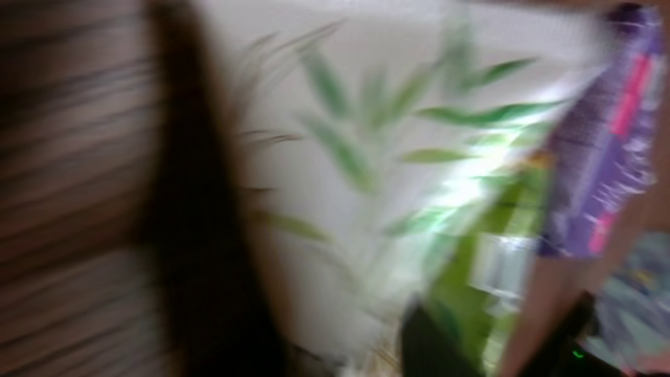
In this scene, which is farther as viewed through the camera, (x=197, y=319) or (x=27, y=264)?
(x=197, y=319)

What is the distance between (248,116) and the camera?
9.7 centimetres

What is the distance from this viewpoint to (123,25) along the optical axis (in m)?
0.079

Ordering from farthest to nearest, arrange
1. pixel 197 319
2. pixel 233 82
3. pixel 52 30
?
pixel 197 319 > pixel 233 82 > pixel 52 30

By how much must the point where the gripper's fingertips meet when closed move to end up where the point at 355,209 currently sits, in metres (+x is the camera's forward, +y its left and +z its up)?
(0.008, -0.007, 0.028)

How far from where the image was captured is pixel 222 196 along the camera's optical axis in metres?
0.107

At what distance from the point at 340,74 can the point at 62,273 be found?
0.304ft

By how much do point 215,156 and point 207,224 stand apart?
0.022 meters

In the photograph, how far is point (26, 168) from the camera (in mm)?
76

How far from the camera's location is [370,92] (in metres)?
0.107

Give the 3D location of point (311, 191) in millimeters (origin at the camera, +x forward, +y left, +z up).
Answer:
(101, 7, 0)

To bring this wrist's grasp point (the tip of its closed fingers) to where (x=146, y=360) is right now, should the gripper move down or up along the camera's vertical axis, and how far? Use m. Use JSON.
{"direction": "down", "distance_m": 0.022}

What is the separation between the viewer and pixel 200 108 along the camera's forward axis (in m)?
0.095

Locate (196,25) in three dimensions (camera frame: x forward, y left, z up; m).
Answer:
(0.088, 0.036, 0.043)

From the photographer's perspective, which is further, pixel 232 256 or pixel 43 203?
pixel 232 256

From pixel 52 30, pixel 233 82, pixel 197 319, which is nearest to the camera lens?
pixel 52 30

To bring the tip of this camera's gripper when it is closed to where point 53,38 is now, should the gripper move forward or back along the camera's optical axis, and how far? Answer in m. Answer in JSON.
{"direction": "back", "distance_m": 0.023}

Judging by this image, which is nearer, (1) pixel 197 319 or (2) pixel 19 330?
(2) pixel 19 330

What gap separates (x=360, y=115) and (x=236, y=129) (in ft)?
0.123

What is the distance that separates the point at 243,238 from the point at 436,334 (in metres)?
0.071

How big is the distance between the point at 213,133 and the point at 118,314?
0.197 feet

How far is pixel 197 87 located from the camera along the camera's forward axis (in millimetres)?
93

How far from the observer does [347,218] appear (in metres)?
0.103

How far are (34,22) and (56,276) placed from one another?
0.197 feet

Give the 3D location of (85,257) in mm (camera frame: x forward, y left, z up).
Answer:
(89, 66, -18)

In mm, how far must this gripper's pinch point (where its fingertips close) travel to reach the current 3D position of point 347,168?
41

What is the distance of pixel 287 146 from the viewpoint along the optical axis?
0.325 feet
